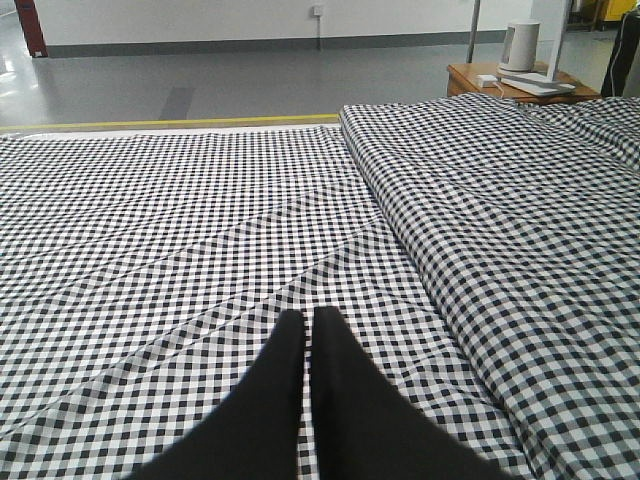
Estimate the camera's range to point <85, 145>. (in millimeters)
1393 mm
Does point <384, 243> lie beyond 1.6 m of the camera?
no
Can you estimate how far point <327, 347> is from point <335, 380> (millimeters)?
12 mm
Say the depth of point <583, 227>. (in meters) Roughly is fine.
0.79 m
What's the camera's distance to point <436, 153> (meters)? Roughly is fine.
1.11 m
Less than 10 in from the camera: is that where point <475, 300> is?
no
